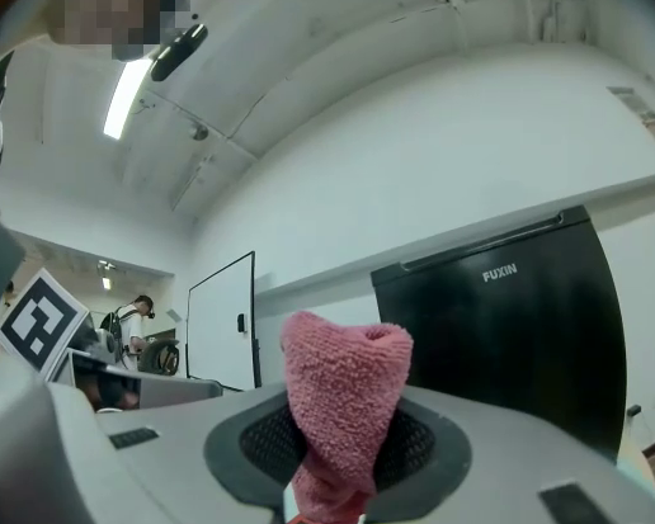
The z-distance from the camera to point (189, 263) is 96 in.
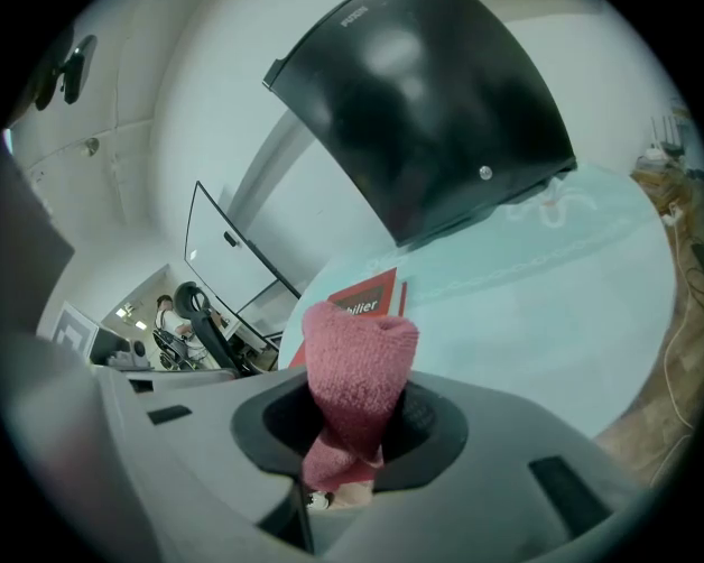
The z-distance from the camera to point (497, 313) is 5 in.
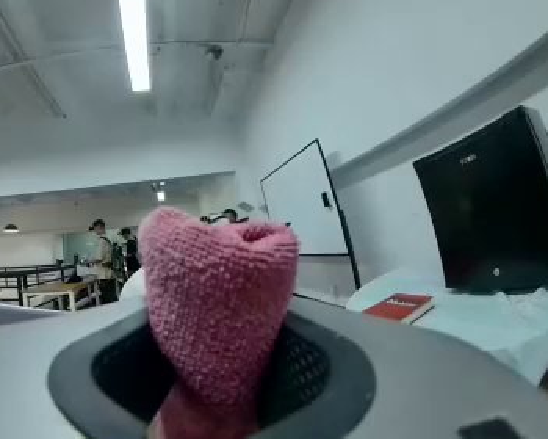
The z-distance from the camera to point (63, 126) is 94 in.
